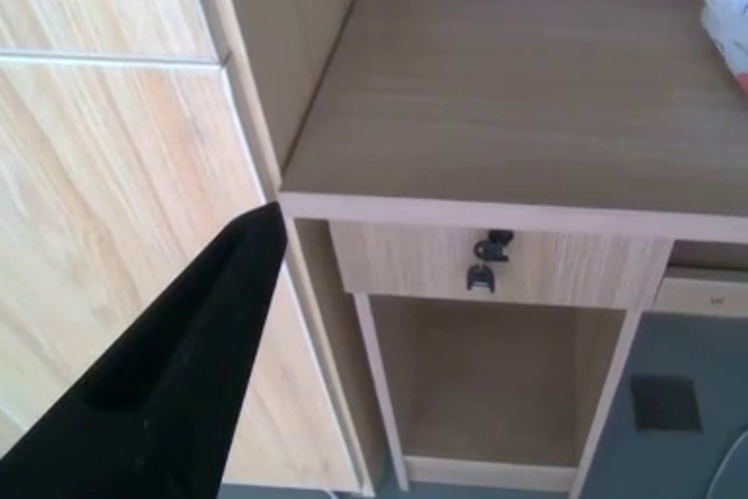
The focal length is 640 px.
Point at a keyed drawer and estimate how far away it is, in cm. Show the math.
Pixel: (408, 262)
Edge pixels: (338, 256), (661, 274)
Apparent size = √((661 − 338)² + (274 − 256)²) = 324 px
Real size ≈ 28.8 cm
Distance from the camera = focal length × real size / apparent size = 640 × 28.8 / 324 = 56.9 cm
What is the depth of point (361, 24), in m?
0.655
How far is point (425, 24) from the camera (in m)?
0.657
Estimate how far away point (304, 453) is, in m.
0.866
